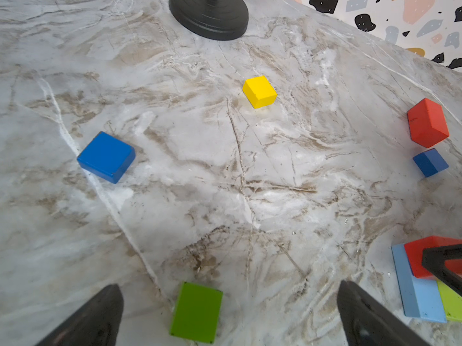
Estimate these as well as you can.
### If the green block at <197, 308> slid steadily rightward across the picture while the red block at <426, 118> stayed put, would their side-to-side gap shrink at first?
yes

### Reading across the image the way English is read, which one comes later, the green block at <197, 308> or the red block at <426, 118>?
the red block

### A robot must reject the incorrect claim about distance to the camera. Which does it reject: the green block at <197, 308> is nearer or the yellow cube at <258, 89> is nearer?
the yellow cube is nearer

